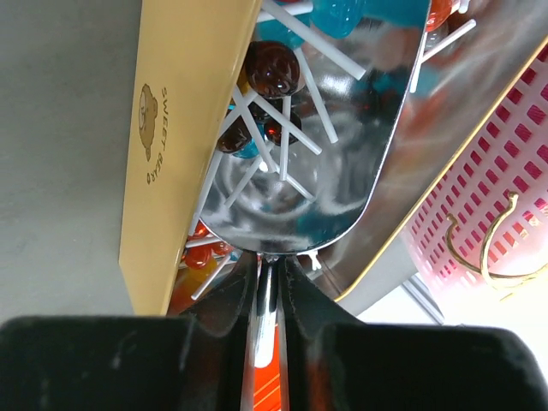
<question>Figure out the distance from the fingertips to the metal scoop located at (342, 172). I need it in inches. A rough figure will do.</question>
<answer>roughly 2 inches</answer>
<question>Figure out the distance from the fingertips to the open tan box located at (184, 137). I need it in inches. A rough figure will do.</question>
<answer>roughly 3 inches</answer>
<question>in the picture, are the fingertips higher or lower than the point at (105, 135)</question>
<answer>lower</answer>
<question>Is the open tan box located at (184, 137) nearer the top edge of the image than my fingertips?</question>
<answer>yes</answer>
